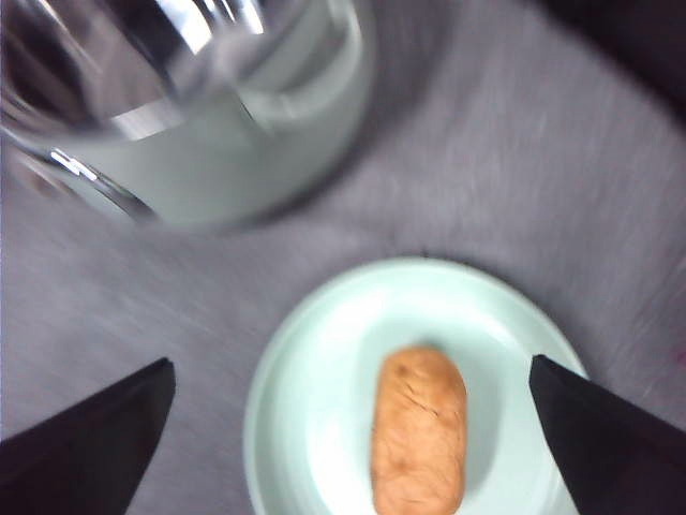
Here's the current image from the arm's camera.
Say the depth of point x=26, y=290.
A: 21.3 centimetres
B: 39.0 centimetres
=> B
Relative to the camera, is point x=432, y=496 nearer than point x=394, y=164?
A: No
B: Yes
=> B
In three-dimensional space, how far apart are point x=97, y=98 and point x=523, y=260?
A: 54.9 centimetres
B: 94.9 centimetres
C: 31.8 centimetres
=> C
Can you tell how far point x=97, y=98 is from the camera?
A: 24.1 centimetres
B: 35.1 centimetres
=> B
